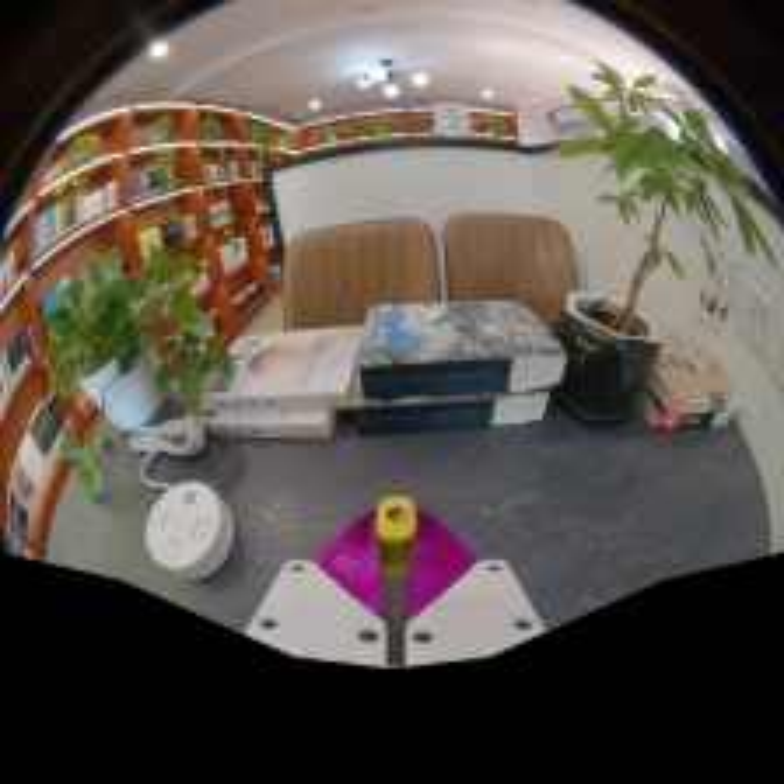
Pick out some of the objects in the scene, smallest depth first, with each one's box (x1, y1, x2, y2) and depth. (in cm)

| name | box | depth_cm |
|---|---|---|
| white round power strip | [147, 483, 234, 581] | 20.7 |
| black plant pot | [550, 290, 662, 424] | 25.0 |
| thick book | [360, 301, 567, 399] | 29.1 |
| thick book | [354, 382, 550, 434] | 30.9 |
| white coiled cable | [130, 416, 206, 490] | 31.5 |
| thick book | [200, 410, 336, 438] | 33.1 |
| thick book | [203, 326, 364, 413] | 35.2 |
| brown leather chair | [284, 217, 441, 329] | 74.6 |
| brown leather chair | [444, 214, 578, 326] | 77.6 |
| green potted plant | [318, 126, 346, 147] | 319.8 |

